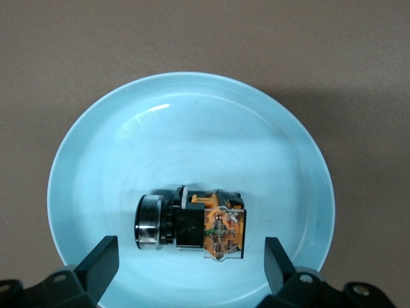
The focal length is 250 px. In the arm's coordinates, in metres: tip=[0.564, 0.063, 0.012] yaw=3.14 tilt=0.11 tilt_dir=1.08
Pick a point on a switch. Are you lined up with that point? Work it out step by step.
Switch: pixel (192, 226)
Going straight down, the gripper lands at: (191, 250)
Gap right in the image ~ 0.003 m
Gap up in the image ~ 0.022 m
Image right, in the arm's axes = (cos(yaw), sin(yaw)) = (cos(3.14), sin(3.14)) = (-1.000, 0.002)
Image up, in the arm's axes = (-sin(yaw), cos(yaw)) = (-0.002, -1.000)
Move = gap right * image right + gap up * image up = 0.003 * (-1.000, 0.002) + 0.022 * (-0.002, -1.000) = (-0.003, -0.022) m
Target = tip + move = (0.564, 0.063) + (-0.003, -0.022) = (0.561, 0.041) m
Length of the move = sqrt((-0.003)**2 + (-0.022)**2) = 0.022 m
Lined up (within 0.02 m)? 0.022 >= 0.02, so no
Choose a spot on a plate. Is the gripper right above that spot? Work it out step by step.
Plate: pixel (192, 123)
Going straight down, the gripper lands at: (191, 250)
Gap right in the image ~ 0.002 m
Gap up in the image ~ 0.083 m
Image right, in the arm's axes = (cos(yaw), sin(yaw)) = (cos(3.14), sin(3.14)) = (-1.000, 0.002)
Image up, in the arm's axes = (-sin(yaw), cos(yaw)) = (-0.002, -1.000)
Move = gap right * image right + gap up * image up = 0.002 * (-1.000, 0.002) + 0.083 * (-0.002, -1.000) = (-0.002, -0.083) m
Target = tip + move = (0.564, 0.063) + (-0.002, -0.083) = (0.562, -0.020) m
Length of the move = sqrt((-0.002)**2 + (-0.083)**2) = 0.083 m
Lined up (within 0.02 m)? 0.083 >= 0.02, so no
